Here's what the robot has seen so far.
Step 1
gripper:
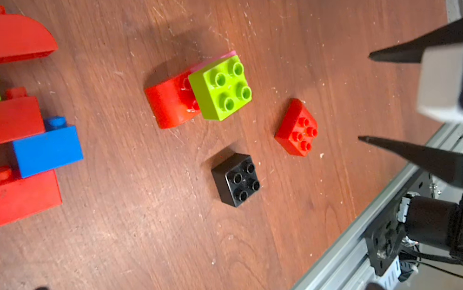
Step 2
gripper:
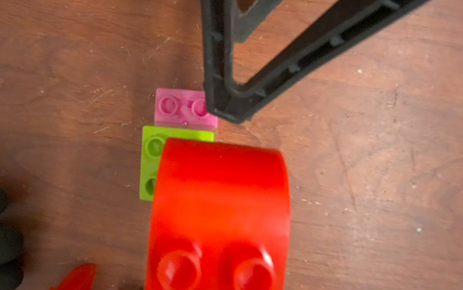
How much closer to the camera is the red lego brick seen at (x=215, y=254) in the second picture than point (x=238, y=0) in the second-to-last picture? 0.203 m
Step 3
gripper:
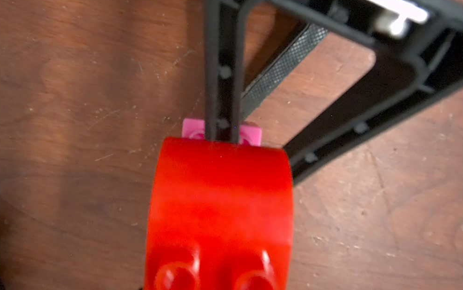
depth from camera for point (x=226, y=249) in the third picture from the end About 0.295 m
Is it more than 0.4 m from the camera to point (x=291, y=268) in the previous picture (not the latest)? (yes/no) No
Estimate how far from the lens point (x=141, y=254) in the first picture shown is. About 0.241 m
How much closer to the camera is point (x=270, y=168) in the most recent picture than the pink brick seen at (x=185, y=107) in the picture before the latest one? 0.082 m
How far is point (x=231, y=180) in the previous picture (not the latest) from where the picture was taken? About 0.074 m
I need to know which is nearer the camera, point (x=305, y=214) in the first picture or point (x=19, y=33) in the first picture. Point (x=19, y=33) in the first picture
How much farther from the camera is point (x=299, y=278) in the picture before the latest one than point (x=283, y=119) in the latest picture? 0.047 m
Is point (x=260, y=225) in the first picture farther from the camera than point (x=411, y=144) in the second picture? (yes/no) Yes
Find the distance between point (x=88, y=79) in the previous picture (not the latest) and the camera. About 0.194 m
